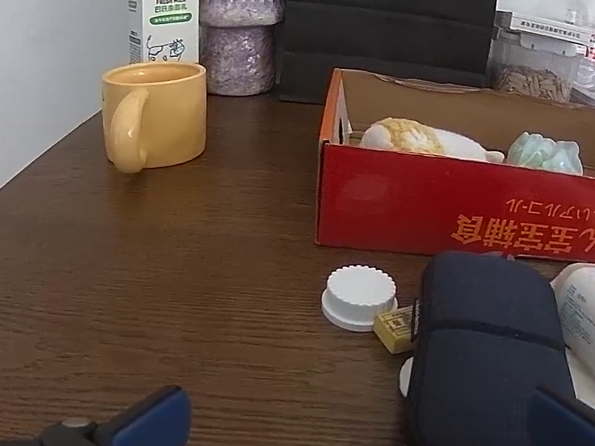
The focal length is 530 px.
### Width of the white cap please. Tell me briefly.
Looks like 4.1 centimetres.

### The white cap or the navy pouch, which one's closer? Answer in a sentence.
That would be the navy pouch.

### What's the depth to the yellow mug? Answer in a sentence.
Its depth is about 40.4 centimetres.

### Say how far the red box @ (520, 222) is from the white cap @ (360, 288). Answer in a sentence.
It comes to 12.2 centimetres.

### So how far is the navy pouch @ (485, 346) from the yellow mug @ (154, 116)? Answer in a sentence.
They're about 33.3 centimetres apart.

